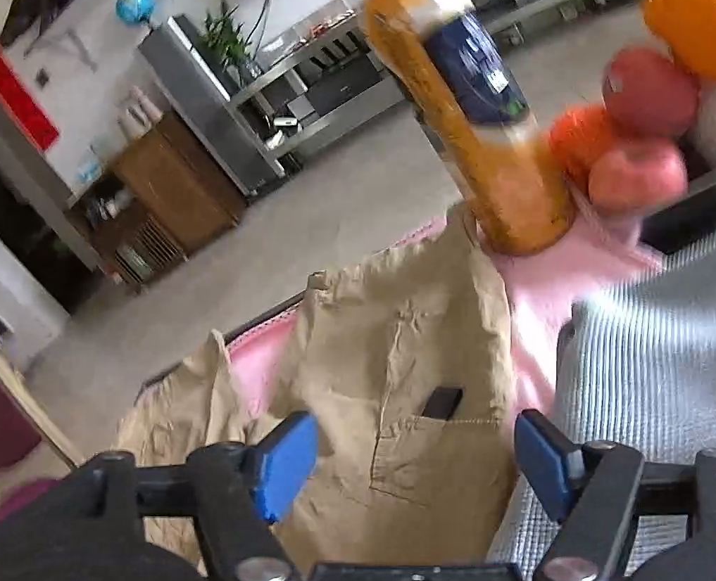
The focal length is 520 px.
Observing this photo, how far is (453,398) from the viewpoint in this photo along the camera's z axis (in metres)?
0.364

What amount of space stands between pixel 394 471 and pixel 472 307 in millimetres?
143

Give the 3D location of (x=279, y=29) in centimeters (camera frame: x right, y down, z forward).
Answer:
(-37.7, -116.3, 210.2)

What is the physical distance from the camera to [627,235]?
0.364 metres

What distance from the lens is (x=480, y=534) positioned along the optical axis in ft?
0.900

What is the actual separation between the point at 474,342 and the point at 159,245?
7.615 feet

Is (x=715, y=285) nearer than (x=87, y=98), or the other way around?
(x=715, y=285)

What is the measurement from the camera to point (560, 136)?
424mm

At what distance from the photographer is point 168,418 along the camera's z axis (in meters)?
0.602

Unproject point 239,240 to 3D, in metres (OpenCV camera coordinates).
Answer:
(-0.510, -0.215, 2.187)

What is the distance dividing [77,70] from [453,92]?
101.71 inches

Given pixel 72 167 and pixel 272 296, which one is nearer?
pixel 272 296

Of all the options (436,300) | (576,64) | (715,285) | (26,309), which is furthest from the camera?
(26,309)

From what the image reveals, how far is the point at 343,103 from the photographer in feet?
7.237

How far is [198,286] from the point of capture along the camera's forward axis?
6.890 ft

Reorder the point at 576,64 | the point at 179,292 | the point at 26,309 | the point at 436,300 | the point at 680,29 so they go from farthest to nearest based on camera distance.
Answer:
1. the point at 26,309
2. the point at 179,292
3. the point at 576,64
4. the point at 436,300
5. the point at 680,29

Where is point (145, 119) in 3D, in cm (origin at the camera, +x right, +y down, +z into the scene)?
(-99.0, -77.8, 215.6)

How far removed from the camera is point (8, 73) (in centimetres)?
217.7

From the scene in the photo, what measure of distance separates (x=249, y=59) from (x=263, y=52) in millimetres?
70

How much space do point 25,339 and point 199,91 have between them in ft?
7.773

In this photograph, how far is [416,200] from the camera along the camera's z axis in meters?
1.493

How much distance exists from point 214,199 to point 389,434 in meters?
2.074

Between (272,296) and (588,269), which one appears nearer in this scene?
(588,269)
